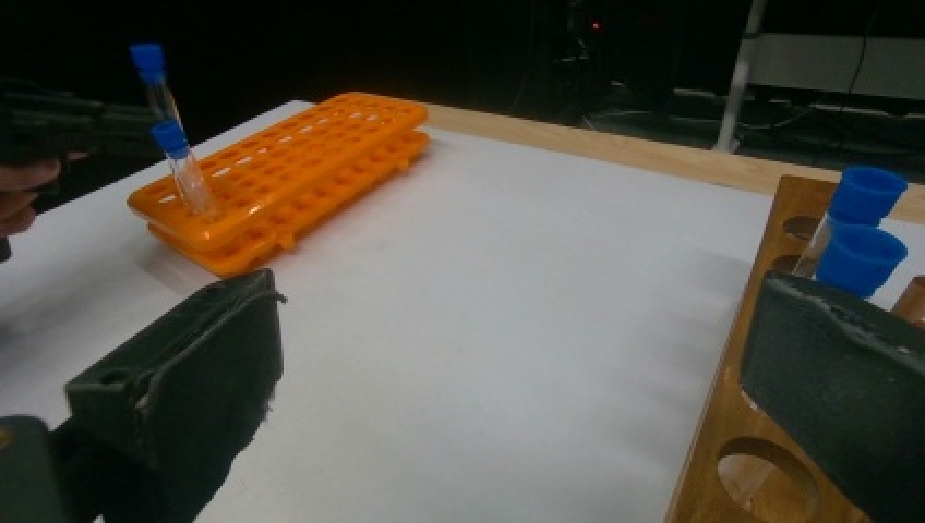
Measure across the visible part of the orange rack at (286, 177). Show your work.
Real span ~ 24.1 cm
Edge pixels: (166, 242), (424, 120)
Span in pixels = sqrt((424 - 166)**2 + (242 - 120)**2) = 285 px
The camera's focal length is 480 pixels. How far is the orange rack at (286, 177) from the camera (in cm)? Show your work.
Distance from the camera = focal length * real span / span in pixels = 480 * 24.1 / 285 = 40.6 cm
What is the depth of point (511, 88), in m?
1.561
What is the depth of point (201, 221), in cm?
33.1
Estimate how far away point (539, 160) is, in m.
0.443
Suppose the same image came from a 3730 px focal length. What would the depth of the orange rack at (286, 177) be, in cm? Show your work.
Distance from the camera = focal length * real span / span in pixels = 3730 * 24.1 / 285 = 315.4 cm
